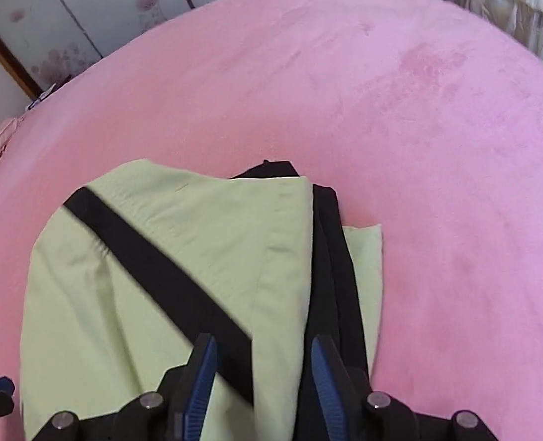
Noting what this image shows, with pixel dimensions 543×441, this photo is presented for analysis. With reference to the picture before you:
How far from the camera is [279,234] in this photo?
179mm

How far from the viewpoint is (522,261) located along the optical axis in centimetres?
14.5

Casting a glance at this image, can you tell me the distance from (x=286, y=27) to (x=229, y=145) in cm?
34.2

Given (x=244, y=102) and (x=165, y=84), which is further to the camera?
(x=165, y=84)

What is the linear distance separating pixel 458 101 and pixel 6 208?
83.7cm

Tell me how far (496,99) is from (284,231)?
260mm

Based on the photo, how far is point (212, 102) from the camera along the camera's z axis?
0.368m

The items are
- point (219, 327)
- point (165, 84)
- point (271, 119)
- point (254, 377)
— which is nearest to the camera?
point (254, 377)

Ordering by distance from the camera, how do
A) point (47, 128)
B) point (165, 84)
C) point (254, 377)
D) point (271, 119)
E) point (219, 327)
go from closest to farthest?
point (254, 377) → point (219, 327) → point (271, 119) → point (165, 84) → point (47, 128)

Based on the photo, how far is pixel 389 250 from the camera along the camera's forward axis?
181mm

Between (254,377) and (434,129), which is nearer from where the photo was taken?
(254,377)

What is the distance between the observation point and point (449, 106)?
24.0 centimetres

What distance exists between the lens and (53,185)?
44.0cm

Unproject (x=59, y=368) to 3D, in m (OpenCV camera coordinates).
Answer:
(-0.165, 0.107, 0.173)

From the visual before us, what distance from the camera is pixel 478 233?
16.6 cm

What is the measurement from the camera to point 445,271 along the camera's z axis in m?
0.161

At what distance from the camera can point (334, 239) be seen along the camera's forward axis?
0.589 feet

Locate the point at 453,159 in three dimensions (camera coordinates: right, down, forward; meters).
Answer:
(0.140, -0.052, 0.206)

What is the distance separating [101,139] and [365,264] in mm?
478

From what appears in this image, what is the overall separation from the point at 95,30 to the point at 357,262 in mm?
2131

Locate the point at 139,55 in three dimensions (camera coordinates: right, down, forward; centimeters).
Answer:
(-38.8, -51.8, 77.2)

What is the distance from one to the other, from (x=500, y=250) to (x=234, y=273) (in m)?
0.169

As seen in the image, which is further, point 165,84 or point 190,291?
point 165,84
